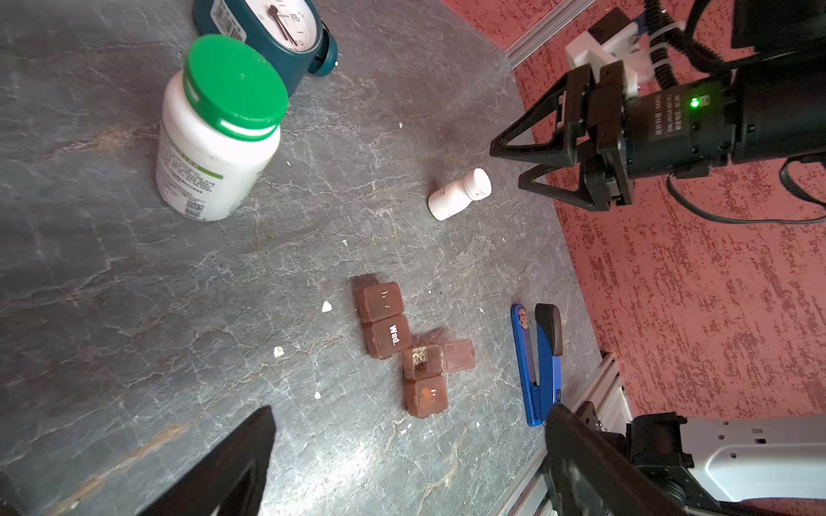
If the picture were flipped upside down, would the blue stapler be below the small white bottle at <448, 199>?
no
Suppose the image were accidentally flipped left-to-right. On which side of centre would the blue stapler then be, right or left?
left
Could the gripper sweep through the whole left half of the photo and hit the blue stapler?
no
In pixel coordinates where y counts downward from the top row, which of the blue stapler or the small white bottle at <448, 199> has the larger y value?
the blue stapler
